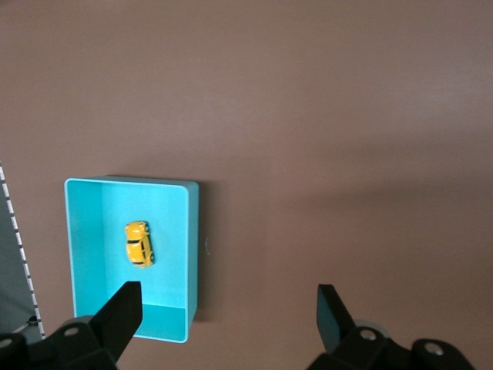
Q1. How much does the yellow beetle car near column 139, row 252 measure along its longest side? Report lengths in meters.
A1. 0.102

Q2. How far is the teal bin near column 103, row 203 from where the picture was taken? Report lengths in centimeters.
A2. 66.6

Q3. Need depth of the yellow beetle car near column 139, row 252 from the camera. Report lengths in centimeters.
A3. 63.8

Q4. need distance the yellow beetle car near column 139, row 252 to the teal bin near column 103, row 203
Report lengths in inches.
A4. 5.5

